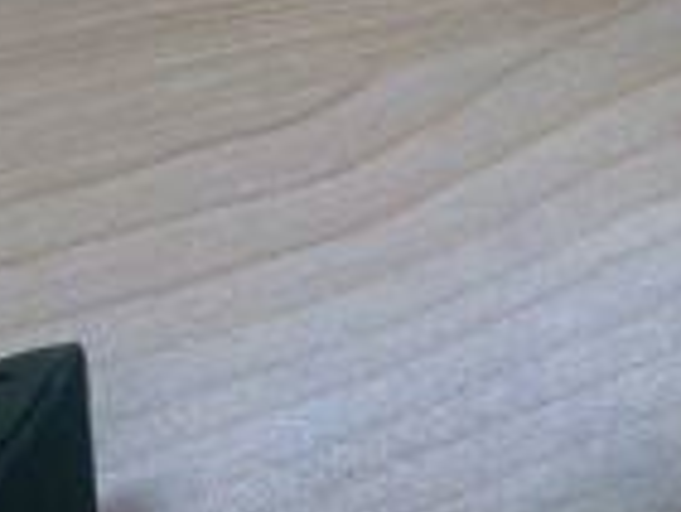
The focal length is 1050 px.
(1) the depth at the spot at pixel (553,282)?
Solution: 126 mm
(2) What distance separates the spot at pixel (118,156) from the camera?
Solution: 135 mm
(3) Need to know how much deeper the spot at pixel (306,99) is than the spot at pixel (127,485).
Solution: 31 mm
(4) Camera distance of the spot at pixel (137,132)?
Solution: 137 mm
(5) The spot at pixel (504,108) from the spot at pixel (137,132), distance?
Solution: 48 mm
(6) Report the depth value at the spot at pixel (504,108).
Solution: 141 mm
